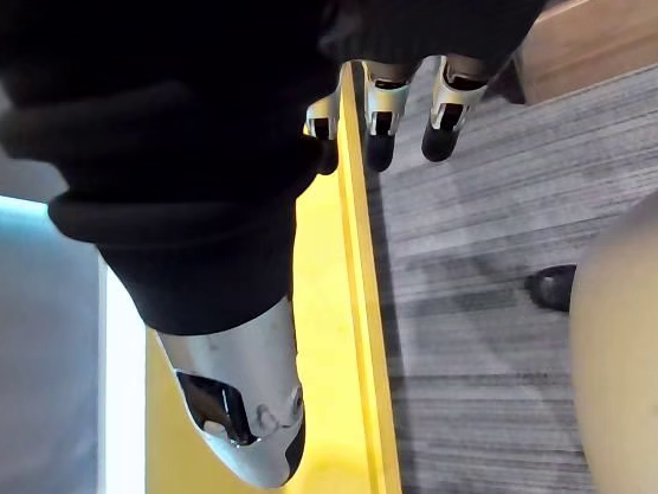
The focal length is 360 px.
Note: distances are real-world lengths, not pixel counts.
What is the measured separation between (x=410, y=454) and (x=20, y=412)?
0.846 metres

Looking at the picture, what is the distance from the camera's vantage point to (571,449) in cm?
50.8

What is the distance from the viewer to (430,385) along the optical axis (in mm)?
619

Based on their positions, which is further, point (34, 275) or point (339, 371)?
point (34, 275)

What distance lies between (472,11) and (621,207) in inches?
23.78

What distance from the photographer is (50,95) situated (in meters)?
0.047

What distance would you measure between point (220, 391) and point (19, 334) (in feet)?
3.354

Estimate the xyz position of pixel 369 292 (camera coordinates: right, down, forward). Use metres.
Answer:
(0.071, 0.076, 0.610)

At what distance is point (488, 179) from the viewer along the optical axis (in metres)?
0.620

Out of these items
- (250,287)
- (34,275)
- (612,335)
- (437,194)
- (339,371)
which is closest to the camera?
(250,287)

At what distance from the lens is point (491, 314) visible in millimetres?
586

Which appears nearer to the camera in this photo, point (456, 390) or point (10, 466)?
point (456, 390)

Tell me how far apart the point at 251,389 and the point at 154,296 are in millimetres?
31

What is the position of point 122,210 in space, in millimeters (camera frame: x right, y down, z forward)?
(-32, -6, 55)

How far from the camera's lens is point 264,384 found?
81mm

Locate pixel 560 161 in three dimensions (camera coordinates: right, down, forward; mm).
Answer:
(365, -134, 567)

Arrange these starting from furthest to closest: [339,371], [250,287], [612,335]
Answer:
1. [339,371]
2. [612,335]
3. [250,287]

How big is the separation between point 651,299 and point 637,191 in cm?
53.2

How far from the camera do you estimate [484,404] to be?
0.572 m

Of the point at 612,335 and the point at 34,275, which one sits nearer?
the point at 612,335

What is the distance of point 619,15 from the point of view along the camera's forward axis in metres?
0.411

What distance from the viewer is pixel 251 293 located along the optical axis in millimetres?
68

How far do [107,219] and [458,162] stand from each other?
670 mm
